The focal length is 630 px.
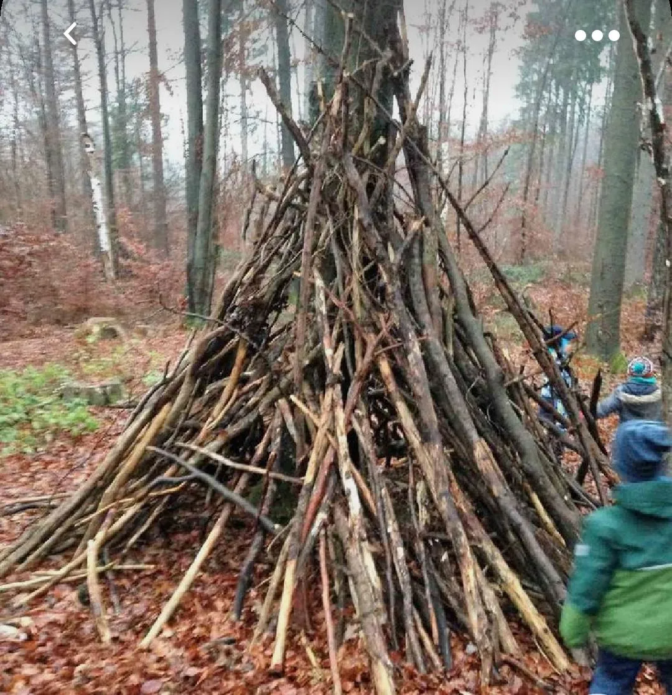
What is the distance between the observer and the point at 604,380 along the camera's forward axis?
29.9 feet

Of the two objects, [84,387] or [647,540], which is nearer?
[647,540]

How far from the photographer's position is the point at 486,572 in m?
3.61

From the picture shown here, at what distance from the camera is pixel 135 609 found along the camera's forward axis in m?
3.66

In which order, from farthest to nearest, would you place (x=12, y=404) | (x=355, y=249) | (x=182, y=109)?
(x=182, y=109) → (x=12, y=404) → (x=355, y=249)

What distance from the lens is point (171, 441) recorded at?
428cm

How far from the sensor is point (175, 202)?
28.9m

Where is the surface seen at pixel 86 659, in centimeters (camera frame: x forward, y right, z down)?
(325, -130, 162)

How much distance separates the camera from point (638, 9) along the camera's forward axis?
9.61m

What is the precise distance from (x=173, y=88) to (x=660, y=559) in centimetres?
2236

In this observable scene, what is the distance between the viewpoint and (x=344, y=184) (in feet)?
14.0

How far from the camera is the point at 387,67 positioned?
169 inches

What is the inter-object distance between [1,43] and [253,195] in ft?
72.4

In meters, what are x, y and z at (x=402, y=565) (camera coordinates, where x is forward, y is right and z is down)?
(3.26, 0.35, 1.13)

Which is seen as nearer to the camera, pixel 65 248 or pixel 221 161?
pixel 65 248

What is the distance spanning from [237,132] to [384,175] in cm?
2497

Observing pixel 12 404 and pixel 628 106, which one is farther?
pixel 628 106

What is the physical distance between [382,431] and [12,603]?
259 centimetres

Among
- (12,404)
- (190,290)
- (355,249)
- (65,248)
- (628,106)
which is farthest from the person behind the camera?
(65,248)

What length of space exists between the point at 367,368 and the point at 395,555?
1.09 metres

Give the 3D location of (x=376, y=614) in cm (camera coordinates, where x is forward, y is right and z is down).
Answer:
(314, 20, 134)

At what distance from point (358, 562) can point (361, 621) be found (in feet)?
0.99

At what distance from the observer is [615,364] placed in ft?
31.9
